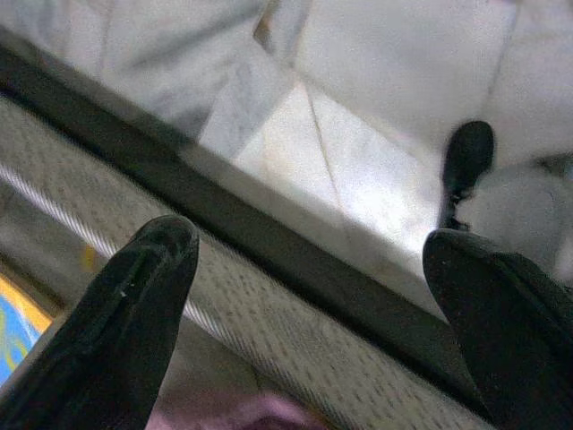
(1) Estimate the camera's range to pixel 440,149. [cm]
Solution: 57 centimeters
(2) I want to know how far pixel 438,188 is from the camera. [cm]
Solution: 57 centimeters
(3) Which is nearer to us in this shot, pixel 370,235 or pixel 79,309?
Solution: pixel 79,309
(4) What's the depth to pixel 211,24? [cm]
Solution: 63 centimeters
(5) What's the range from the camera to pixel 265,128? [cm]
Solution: 64 centimeters
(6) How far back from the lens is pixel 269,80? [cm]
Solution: 62 centimeters
